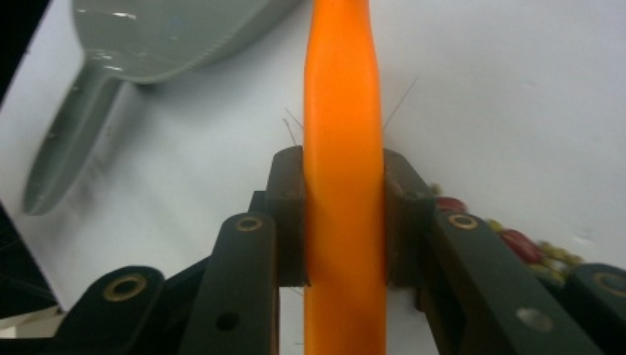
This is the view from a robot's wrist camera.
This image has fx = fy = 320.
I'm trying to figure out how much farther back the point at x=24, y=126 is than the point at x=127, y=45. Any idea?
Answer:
Looks like 3.0 inches.
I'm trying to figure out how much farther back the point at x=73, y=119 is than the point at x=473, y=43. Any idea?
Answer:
Looks like 2.2 inches.
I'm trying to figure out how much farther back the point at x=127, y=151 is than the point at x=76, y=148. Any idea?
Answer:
Looks like 1.2 inches.
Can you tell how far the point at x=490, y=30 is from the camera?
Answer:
5.0 inches or so.
